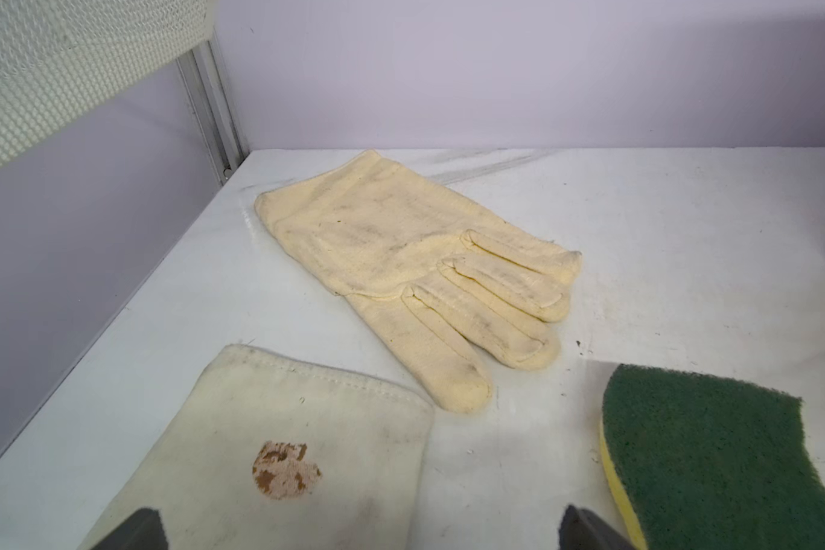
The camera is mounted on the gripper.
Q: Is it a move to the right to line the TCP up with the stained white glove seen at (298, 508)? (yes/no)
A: no
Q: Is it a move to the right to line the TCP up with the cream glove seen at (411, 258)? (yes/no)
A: yes
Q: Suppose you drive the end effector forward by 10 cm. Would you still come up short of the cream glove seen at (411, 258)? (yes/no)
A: yes
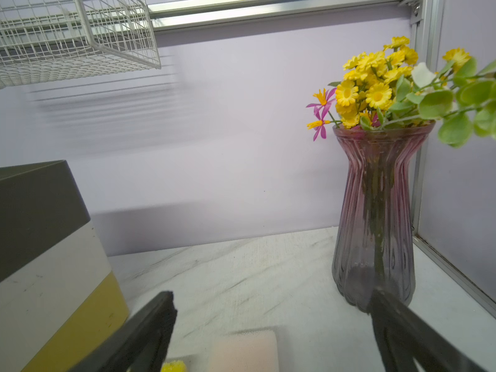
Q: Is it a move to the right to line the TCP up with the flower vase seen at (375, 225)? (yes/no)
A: yes
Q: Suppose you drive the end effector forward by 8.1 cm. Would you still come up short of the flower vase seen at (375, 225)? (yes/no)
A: yes
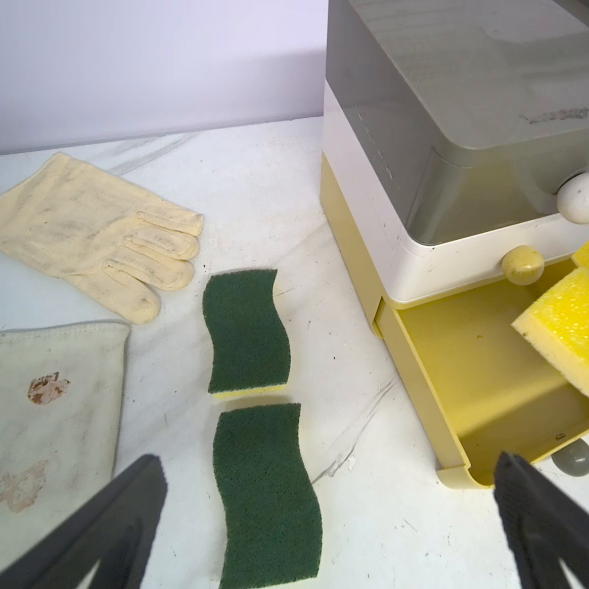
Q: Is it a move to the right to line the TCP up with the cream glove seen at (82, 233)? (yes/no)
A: no
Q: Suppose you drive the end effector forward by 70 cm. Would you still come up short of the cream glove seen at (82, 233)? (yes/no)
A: no
